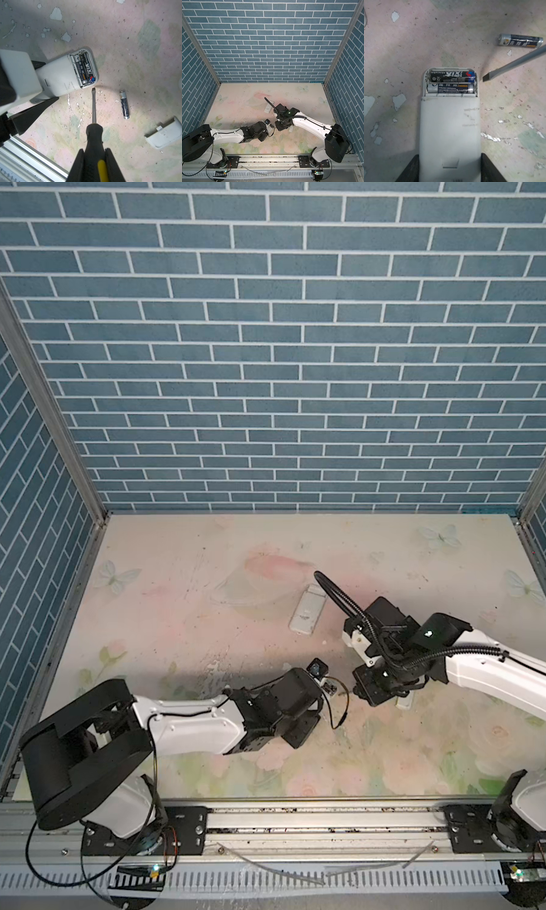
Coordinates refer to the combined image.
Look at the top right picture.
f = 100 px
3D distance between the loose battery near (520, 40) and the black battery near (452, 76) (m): 0.080
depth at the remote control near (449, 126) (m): 0.086
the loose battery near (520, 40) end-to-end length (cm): 4.4
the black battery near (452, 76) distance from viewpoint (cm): 9.6
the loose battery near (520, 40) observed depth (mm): 105
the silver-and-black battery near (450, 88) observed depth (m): 0.094
